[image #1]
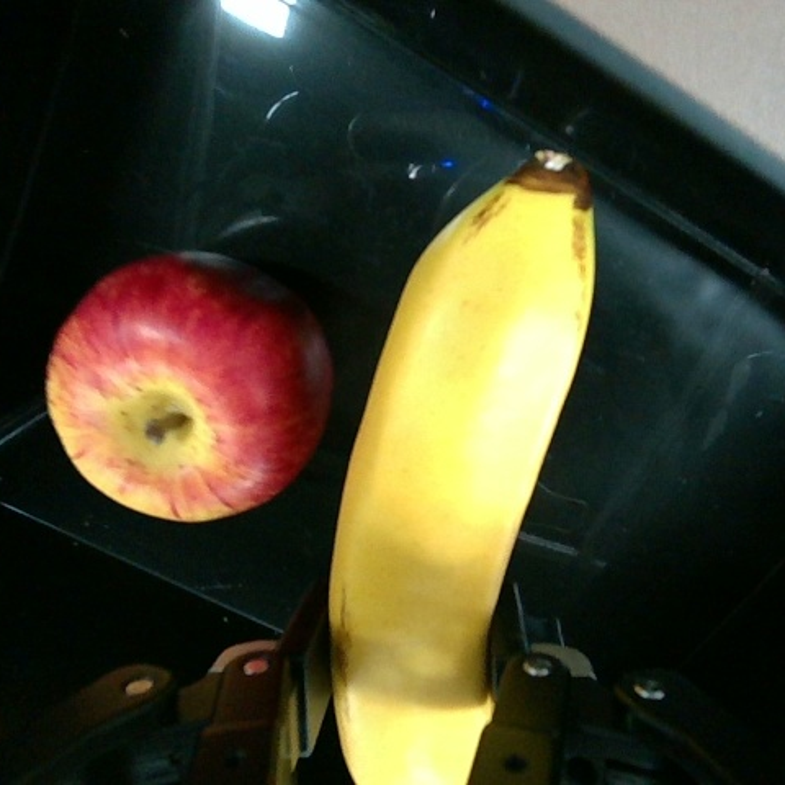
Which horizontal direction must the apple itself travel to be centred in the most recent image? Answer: Right
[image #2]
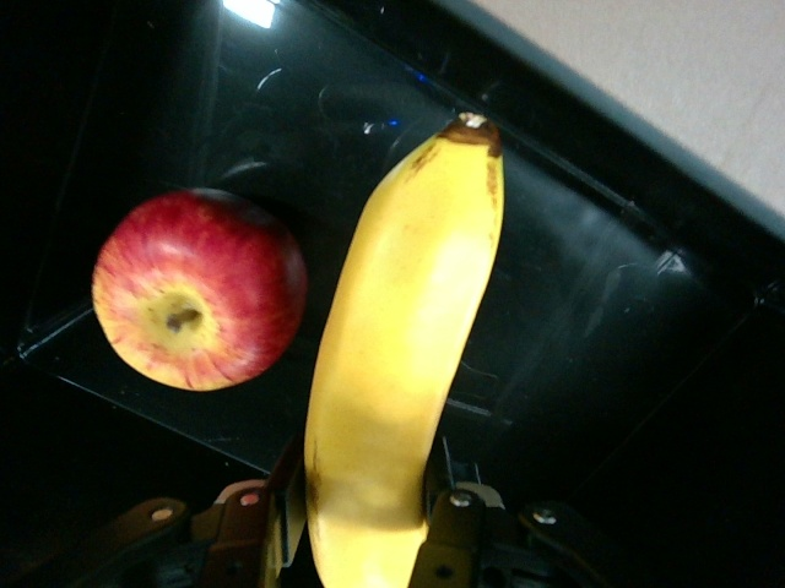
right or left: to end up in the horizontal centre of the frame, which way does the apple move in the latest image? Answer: Right
